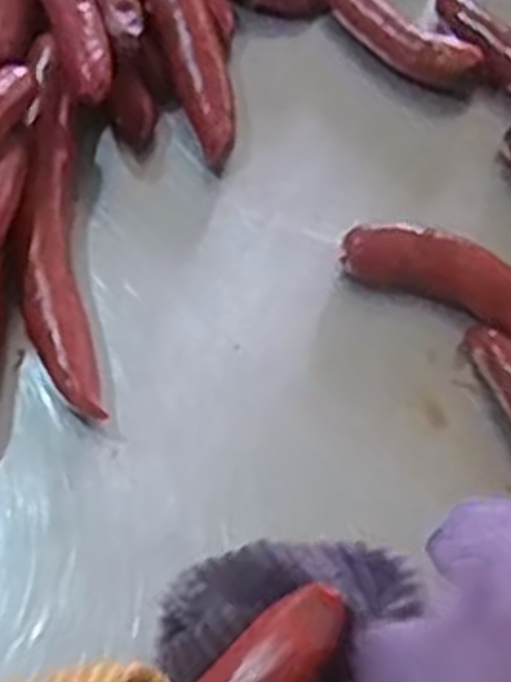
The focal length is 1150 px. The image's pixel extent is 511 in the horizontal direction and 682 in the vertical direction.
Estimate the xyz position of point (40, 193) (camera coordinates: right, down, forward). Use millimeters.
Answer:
(-144, -99, 757)

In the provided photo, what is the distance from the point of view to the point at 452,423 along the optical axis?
0.752 m

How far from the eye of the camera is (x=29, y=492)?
0.716 meters

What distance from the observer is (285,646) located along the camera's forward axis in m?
0.426

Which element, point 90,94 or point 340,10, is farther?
point 340,10

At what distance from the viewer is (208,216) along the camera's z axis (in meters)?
0.820

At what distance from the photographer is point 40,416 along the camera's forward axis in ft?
2.401

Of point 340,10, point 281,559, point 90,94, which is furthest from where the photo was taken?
point 340,10

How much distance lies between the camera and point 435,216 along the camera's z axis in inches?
33.05

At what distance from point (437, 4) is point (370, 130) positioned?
119mm

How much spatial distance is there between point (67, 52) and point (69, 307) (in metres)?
0.178

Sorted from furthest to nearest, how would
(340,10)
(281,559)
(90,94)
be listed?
(340,10) > (90,94) > (281,559)

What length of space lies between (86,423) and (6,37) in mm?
282

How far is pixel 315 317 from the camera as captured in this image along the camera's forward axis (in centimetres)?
79.4

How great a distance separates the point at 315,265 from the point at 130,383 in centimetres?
16.1

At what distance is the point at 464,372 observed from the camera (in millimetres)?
772

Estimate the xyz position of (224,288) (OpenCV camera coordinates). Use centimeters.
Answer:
(-2.2, -3.6, 79.4)

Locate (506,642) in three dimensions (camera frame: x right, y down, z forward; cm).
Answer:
(8.3, 10.1, 39.2)

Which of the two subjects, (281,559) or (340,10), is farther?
(340,10)

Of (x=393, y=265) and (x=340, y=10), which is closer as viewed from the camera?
(x=393, y=265)

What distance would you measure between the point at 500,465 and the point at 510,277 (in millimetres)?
124

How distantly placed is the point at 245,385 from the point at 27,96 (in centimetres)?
24.0

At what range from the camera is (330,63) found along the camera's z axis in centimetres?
89.9
